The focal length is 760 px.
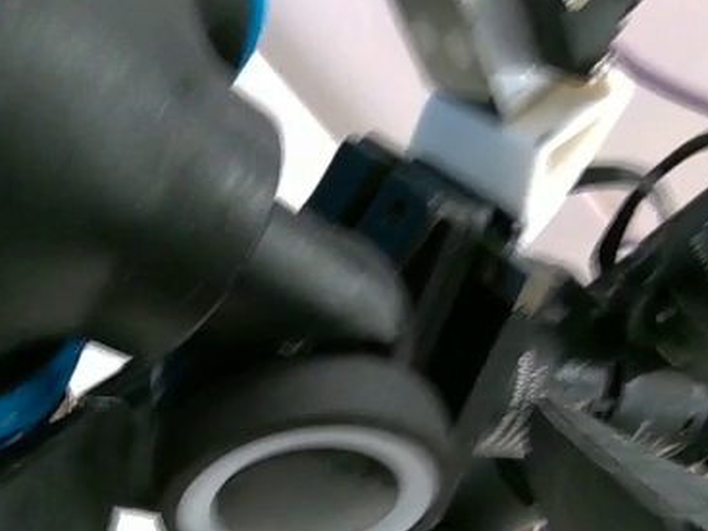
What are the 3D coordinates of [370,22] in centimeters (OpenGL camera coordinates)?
(1.4, 21.3, -68.2)

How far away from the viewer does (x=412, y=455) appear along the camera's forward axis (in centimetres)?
13.6

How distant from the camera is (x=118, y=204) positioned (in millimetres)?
91

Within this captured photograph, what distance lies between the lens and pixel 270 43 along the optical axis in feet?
2.344

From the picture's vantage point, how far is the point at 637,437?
0.236 metres

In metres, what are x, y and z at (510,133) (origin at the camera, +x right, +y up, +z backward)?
(0.039, 0.032, -0.190)

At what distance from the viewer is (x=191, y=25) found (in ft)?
0.337

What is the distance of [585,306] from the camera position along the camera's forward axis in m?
0.229

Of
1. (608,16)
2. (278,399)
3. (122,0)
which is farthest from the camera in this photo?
(608,16)

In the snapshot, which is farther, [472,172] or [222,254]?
[472,172]

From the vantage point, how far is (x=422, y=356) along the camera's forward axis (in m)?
0.184

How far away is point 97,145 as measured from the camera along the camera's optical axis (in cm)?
8.7

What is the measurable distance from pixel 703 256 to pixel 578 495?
11.3cm

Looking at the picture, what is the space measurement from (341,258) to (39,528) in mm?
63

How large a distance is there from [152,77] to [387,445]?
7.4 cm

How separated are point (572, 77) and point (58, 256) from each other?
5.22 inches

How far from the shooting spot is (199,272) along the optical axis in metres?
0.102

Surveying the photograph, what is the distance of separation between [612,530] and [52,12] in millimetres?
95

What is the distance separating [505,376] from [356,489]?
55 mm

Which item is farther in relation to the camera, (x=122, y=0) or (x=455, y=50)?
(x=455, y=50)

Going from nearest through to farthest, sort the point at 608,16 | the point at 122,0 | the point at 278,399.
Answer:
the point at 122,0 → the point at 278,399 → the point at 608,16

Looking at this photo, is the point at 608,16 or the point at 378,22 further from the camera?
the point at 378,22

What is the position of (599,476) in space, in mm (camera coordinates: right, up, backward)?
(36, -31, -108)
